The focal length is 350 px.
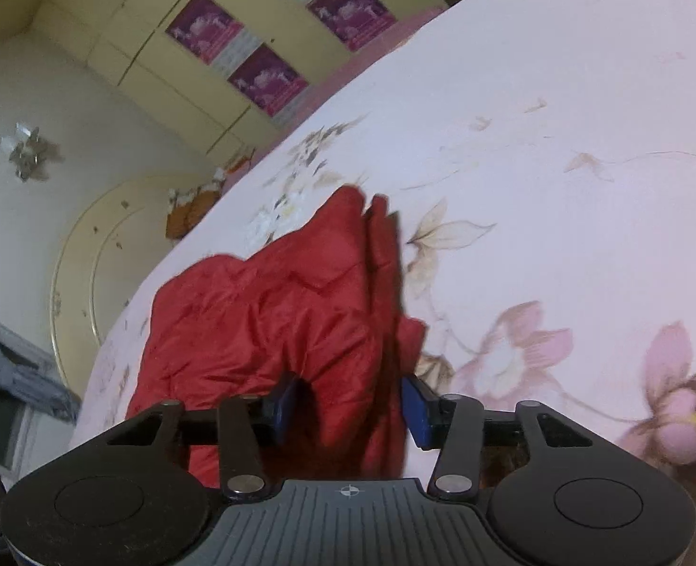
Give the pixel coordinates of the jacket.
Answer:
(265, 310)

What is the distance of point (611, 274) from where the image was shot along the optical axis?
0.12 m

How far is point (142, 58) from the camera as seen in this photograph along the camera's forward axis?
1.68 meters

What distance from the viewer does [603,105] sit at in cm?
15.7

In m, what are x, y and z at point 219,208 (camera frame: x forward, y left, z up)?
(0.604, 0.230, 0.135)

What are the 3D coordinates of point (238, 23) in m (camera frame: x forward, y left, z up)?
(1.642, 0.659, 1.559)

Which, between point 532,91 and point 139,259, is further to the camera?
point 139,259

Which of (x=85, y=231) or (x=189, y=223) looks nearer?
(x=85, y=231)

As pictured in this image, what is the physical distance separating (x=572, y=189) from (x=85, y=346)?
62.93 inches

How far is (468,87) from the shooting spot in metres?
0.27

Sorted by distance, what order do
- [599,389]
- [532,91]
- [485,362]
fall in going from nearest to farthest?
[599,389]
[485,362]
[532,91]

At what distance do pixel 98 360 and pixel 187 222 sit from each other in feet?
3.50

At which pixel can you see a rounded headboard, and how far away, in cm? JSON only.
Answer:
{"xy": [80, 252], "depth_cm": 129.7}

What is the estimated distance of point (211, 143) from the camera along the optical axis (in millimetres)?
2266

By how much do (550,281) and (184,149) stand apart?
2506 millimetres

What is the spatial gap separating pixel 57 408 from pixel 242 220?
116.7cm

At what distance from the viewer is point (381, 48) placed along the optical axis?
1374 mm

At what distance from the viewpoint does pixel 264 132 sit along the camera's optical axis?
225.3cm

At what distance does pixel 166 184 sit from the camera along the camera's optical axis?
6.195 ft
